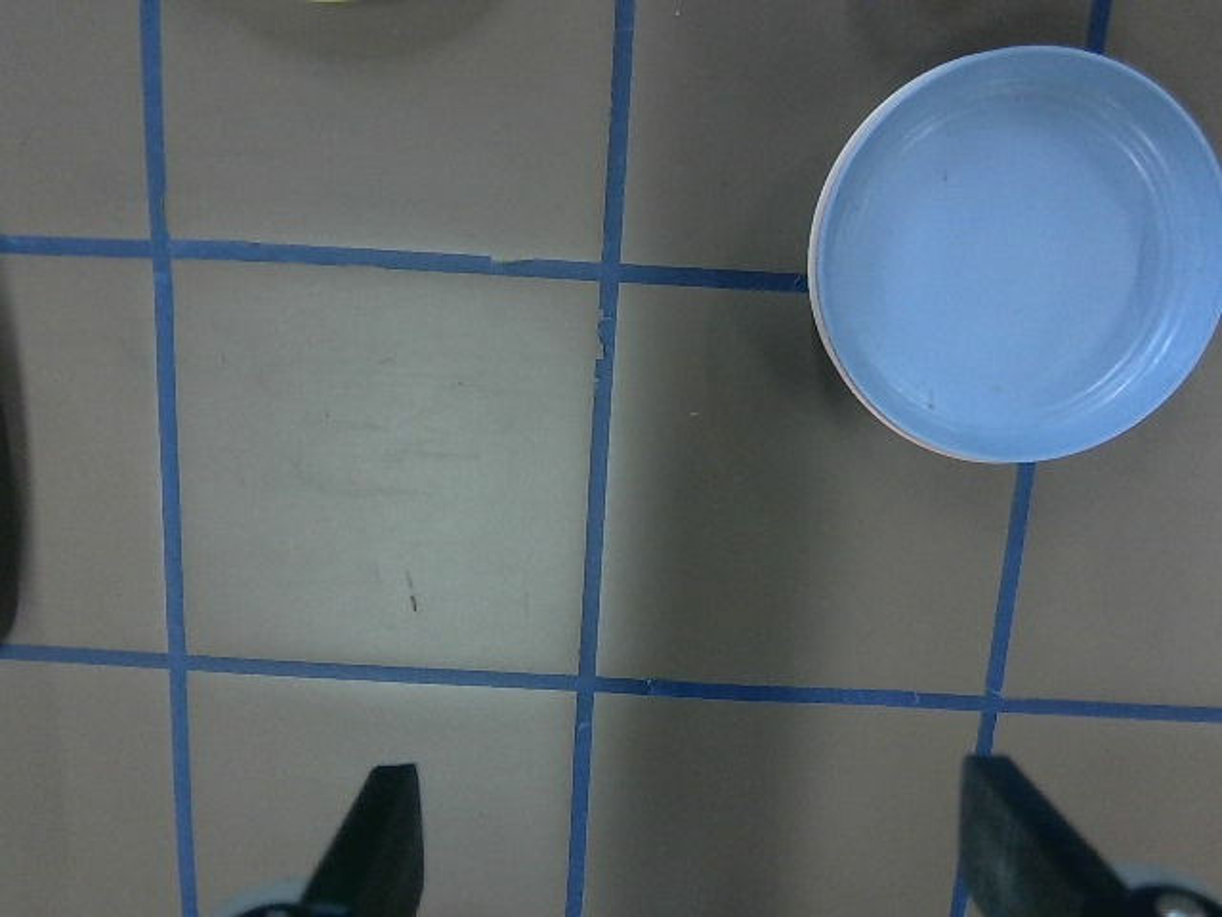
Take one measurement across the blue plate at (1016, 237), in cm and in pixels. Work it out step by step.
Real size ≈ 20.3 cm
Edge pixels: (1015, 48), (1015, 459)
Size in the image = 459 − 48 = 411 px
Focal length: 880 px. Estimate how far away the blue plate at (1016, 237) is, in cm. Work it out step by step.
Distance = focal length × real size ÷ size in the image = 880 × 20.3 ÷ 411 = 43.5 cm
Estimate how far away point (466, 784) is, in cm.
54.3
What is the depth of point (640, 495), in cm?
50.6
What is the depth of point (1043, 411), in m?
0.473
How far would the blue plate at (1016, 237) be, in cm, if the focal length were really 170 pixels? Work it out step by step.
Distance = focal length × real size ÷ size in the image = 170 × 20.3 ÷ 411 = 8.4 cm
